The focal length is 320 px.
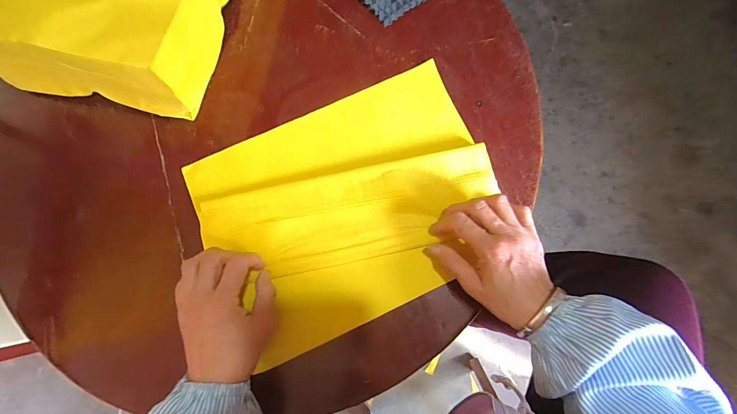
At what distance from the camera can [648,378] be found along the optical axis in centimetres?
26.7

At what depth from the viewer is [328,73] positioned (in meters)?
0.44

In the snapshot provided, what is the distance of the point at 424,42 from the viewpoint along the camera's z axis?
43.7cm

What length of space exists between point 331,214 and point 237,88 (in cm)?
22.3

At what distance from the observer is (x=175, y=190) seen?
40.9 cm

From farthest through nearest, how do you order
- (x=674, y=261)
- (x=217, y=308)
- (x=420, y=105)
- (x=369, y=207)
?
(x=674, y=261)
(x=420, y=105)
(x=369, y=207)
(x=217, y=308)

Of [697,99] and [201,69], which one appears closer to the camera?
[201,69]

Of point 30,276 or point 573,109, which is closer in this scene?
point 30,276

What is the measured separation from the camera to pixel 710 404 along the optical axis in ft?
0.89

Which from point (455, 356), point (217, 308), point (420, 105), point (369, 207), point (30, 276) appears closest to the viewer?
point (217, 308)

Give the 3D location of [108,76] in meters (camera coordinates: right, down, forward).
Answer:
(-0.287, -0.144, 0.352)

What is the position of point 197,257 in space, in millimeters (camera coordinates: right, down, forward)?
(-178, 53, 333)

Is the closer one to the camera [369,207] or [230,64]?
[369,207]

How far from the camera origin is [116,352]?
621 millimetres

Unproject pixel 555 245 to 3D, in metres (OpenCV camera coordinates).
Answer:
(0.536, 0.110, 0.916)

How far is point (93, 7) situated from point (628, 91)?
129.8cm

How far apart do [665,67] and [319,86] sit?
115.0cm

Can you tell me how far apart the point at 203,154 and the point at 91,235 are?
1.059ft

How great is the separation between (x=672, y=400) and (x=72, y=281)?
808 millimetres

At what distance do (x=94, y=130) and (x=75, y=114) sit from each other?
29 millimetres

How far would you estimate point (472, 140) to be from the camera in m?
0.41

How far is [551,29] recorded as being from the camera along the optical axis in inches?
40.20

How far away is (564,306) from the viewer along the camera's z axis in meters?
0.30
